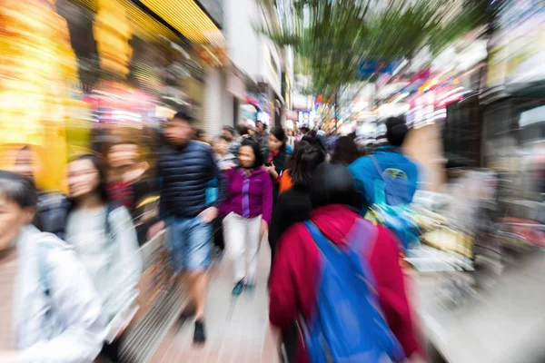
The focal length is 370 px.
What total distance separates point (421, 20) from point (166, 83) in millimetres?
4598

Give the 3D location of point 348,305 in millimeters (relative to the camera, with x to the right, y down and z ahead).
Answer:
(303, 496, 1478)

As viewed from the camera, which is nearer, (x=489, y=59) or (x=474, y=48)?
(x=489, y=59)

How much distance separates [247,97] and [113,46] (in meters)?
12.2

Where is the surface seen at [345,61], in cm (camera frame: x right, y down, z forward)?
(194, -319, 980)

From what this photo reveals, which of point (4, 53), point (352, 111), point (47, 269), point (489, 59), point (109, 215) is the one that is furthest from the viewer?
point (352, 111)

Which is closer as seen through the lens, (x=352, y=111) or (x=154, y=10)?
(x=154, y=10)

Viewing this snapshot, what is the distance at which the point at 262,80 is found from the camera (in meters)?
20.3

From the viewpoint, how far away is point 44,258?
4.61 ft

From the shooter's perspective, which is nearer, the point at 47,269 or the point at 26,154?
the point at 47,269

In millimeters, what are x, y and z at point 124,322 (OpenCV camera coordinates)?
(-955, 914, 2391)

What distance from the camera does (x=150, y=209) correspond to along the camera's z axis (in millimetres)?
4934

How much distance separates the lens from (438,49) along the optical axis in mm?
6762

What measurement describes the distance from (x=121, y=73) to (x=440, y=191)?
5543 millimetres

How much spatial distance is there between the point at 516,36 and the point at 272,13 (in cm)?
485

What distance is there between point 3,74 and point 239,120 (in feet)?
41.2

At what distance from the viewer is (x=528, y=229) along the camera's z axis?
3.07 metres

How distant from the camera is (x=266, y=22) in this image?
8.09 m

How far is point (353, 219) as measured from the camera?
1632 mm

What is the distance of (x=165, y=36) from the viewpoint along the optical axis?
6.41 m

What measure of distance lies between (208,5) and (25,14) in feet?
17.3

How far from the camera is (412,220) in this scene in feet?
11.6

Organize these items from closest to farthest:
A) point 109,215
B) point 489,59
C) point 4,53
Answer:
point 109,215 → point 4,53 → point 489,59
